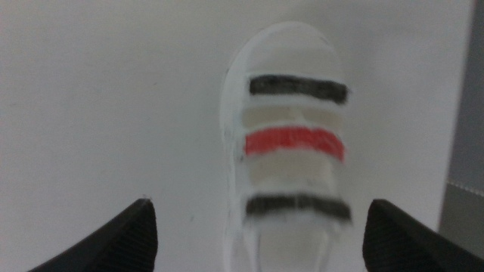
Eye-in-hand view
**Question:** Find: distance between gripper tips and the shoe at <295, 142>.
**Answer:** The fingertips are 3.9 cm from the shoe at <295, 142>.

